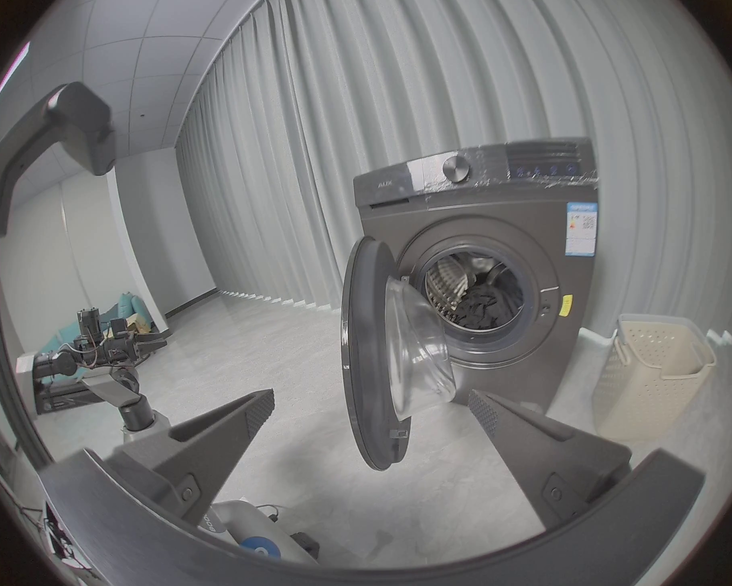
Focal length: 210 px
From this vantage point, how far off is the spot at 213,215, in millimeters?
2304 mm
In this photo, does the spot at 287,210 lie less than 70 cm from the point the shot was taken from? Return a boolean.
False
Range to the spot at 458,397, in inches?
27.1 in
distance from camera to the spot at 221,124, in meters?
1.477 m
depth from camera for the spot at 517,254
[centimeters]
40.2 cm
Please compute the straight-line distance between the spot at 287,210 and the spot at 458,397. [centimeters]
162.5 cm
